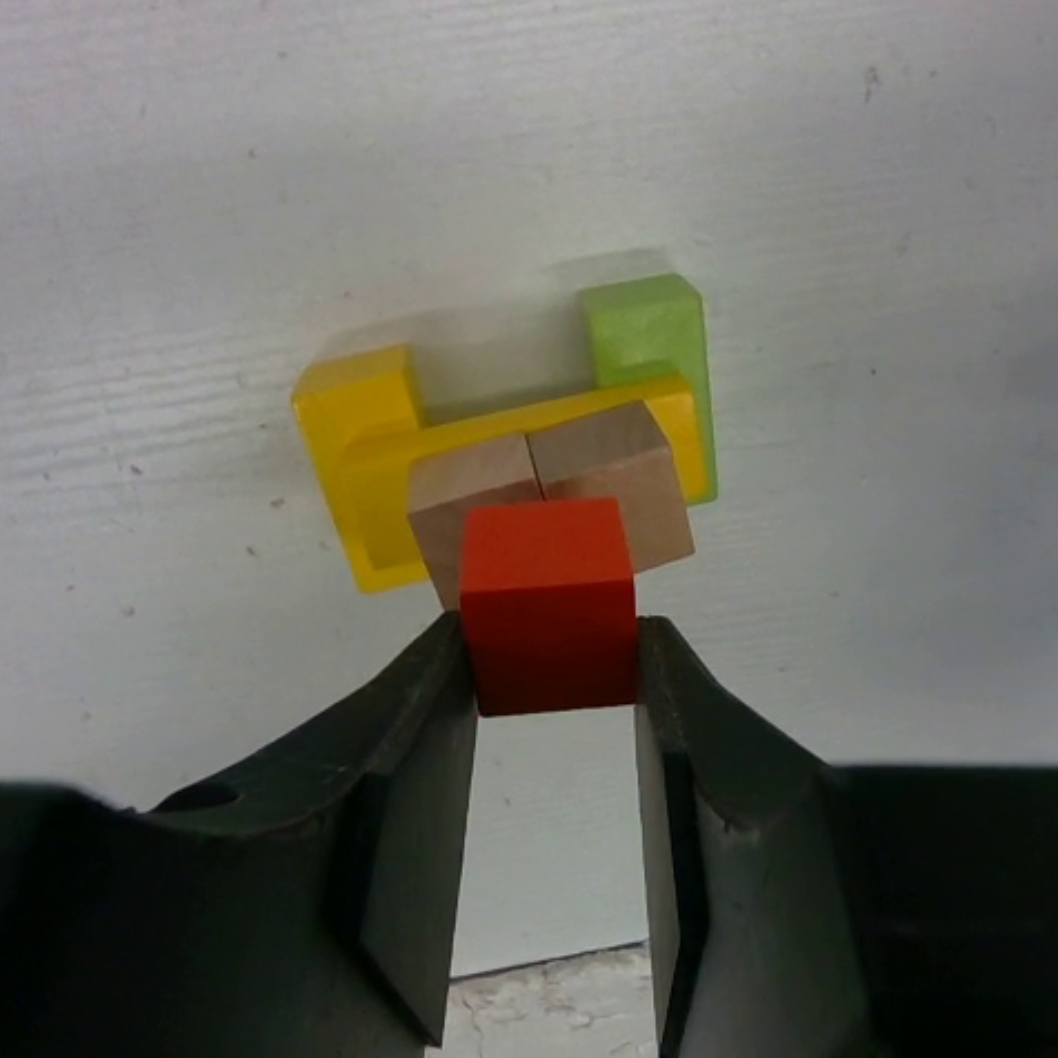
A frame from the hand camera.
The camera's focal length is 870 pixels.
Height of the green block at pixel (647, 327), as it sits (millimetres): 27
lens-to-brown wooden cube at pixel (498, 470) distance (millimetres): 165
